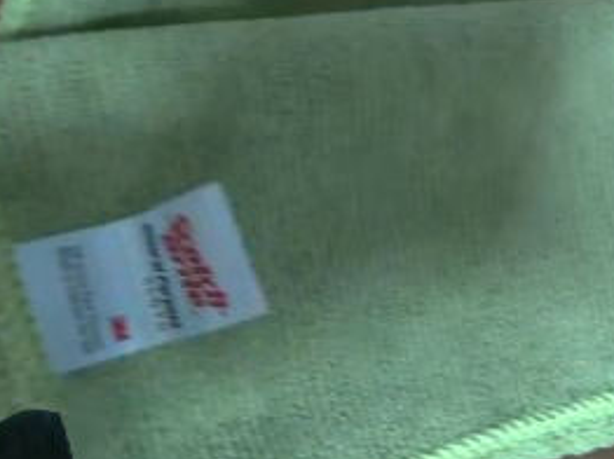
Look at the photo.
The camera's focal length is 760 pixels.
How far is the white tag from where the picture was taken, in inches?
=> 4.7 inches.
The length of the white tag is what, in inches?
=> 1.3 inches.
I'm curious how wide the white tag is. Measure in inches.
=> 0.8 inches.
